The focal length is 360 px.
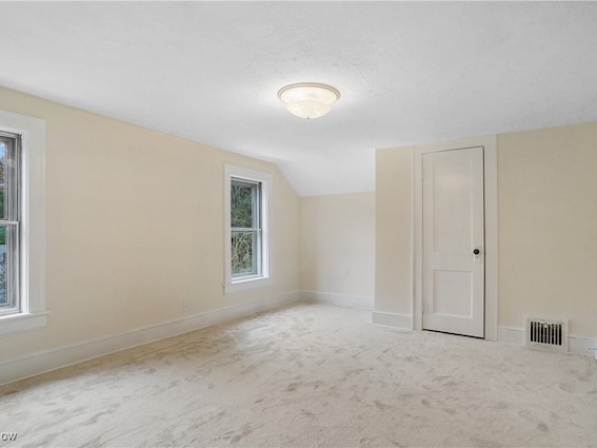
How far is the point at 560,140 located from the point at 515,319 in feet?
6.03

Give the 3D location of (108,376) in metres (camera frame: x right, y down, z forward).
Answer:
(-1.47, 1.19, 2.80)

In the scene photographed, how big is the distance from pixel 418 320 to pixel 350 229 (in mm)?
1863

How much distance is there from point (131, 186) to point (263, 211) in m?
2.18

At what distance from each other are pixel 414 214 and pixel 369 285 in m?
1.57

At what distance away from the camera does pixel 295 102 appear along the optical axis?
8.89 ft

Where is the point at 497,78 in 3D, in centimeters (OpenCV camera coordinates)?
(135, -99, 248)

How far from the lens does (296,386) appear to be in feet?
8.75

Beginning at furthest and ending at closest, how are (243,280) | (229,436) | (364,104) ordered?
(243,280) → (364,104) → (229,436)

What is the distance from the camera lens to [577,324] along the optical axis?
137 inches

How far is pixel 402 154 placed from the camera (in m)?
4.39

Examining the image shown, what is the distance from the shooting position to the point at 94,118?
3.27 m

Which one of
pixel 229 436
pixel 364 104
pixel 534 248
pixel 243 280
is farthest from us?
pixel 243 280

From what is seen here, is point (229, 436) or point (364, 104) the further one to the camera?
point (364, 104)

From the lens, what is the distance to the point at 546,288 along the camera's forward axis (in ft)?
11.8

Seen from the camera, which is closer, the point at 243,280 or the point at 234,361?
the point at 234,361

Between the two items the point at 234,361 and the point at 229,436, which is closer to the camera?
the point at 229,436

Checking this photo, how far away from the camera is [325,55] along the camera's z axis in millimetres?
2154

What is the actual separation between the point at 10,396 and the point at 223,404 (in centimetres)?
148

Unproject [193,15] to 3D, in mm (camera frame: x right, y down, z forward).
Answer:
(-516, -1021, 1772)

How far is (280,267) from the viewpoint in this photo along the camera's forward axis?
568cm

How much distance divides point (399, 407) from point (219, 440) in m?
1.15

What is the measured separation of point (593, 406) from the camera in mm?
2397
